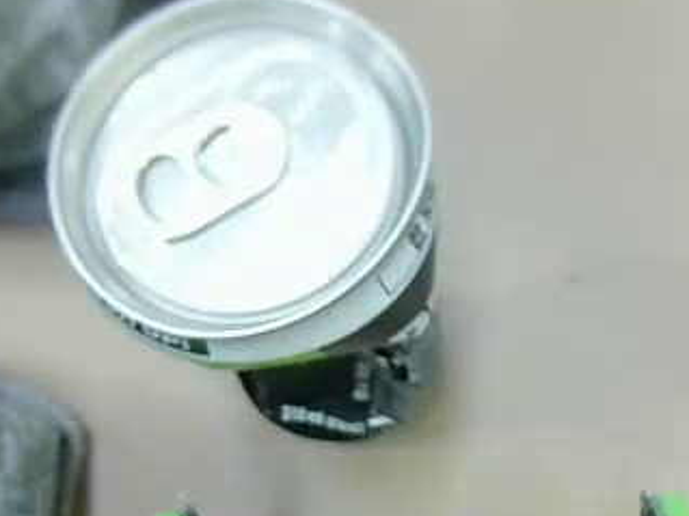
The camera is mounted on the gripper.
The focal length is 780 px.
Using depth, how far is the point at (232,510) from the point at (357,456) (millimetres)? They're about 39 mm apart.
What's farther from the viewpoint: the point at (150,109) or the point at (232,510)? Looks like the point at (232,510).
Q: distance between the point at (22,225) and the point at (478,238) (millimetres)? The distance is about 149 mm.
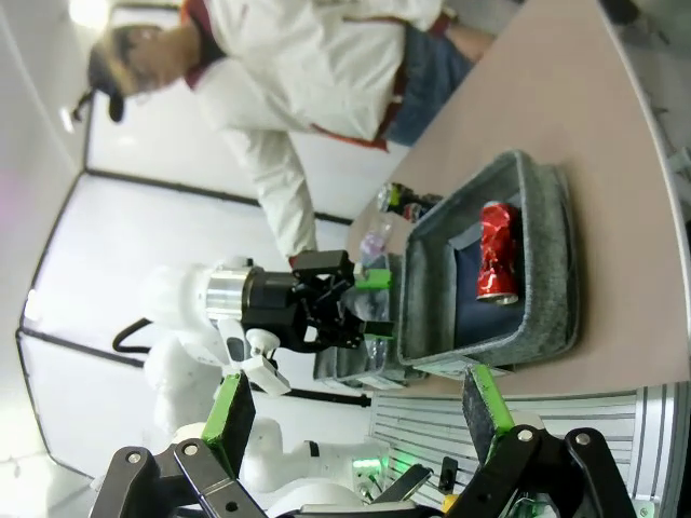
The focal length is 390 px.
Using depth, how far is the point at (644,482) from the point at (93,292) (millimetres)? They're about 1931 mm apart.
What's farther from the viewpoint: the point at (77,206) or the point at (574,440)? Looks like the point at (77,206).
Q: distance between the point at (574,440) and the point at (307,424) (millimetres)? The distance is about 1649 mm.
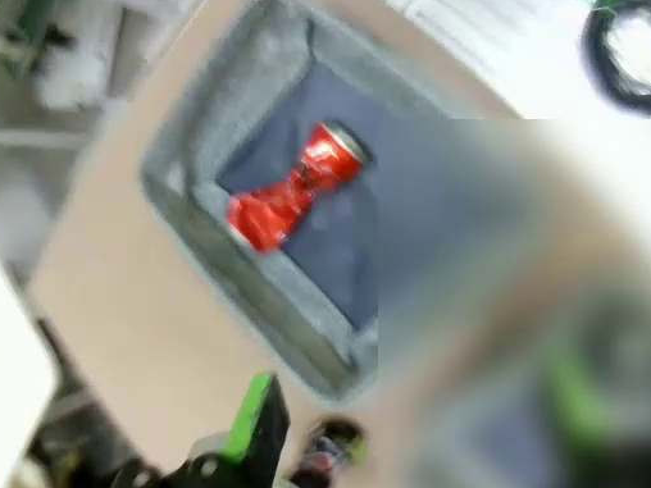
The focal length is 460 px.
Using depth, how far is the point at (263,463) from the point at (394,450) (millimetres)? They're about 327 mm apart.
Q: distance between the point at (460,346) and the point at (350,470) (millimetres)? The distance is about 159 mm.
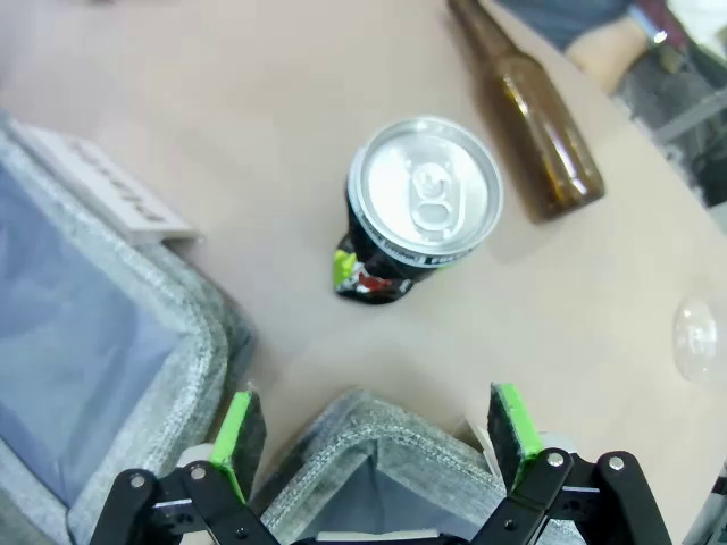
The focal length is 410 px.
Using depth, how far is the point at (475,372) from the point at (249,290) (millimetres)? They're about 157 mm apart.
Q: distance between the point at (53,89) and the point at (448,212) (millimetres)? The distance is about 338 mm.
